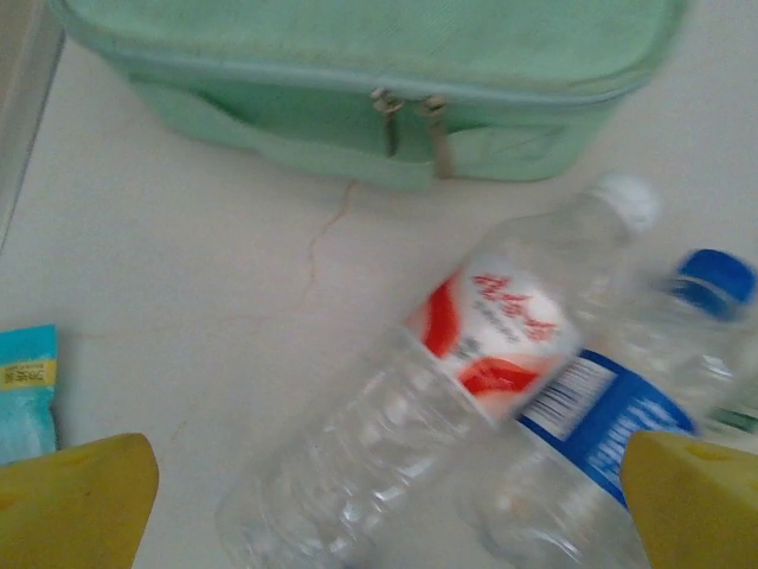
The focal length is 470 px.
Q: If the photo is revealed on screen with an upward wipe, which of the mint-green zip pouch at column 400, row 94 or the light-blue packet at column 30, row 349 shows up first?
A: The light-blue packet.
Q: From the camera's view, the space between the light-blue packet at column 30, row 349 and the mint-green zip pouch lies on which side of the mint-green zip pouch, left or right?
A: Left.
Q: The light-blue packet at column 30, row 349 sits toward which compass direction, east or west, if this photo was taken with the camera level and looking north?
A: West.
